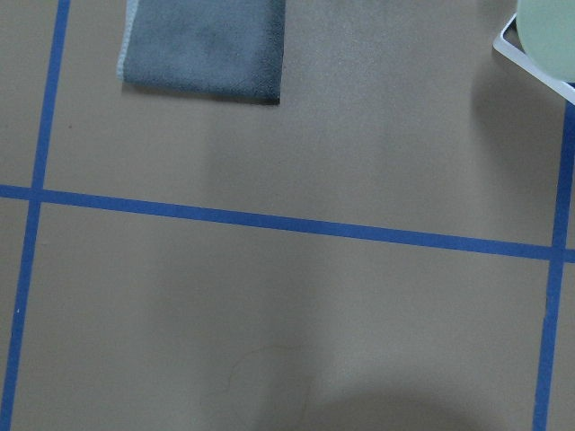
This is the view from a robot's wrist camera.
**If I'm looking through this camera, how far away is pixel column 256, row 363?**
about 314 millimeters

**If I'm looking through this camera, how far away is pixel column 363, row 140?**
about 313 millimeters

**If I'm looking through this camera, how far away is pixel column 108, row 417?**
about 321 millimeters

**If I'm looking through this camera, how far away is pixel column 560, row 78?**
about 249 millimeters

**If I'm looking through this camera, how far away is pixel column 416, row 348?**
about 306 millimeters

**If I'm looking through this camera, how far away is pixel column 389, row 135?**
about 311 millimeters

